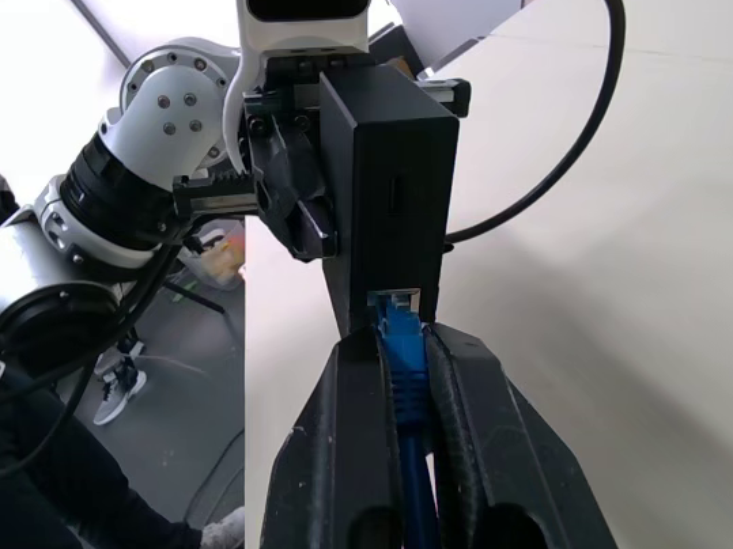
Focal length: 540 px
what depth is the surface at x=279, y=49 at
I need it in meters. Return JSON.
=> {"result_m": 0.163}
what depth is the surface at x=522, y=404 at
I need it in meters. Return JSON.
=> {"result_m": 0.071}
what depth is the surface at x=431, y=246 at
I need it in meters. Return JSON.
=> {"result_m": 0.108}
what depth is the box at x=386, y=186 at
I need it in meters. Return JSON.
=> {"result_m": 0.100}
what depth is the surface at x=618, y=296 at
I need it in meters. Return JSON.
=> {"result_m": 0.256}
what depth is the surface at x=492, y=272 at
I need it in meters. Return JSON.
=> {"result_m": 0.314}
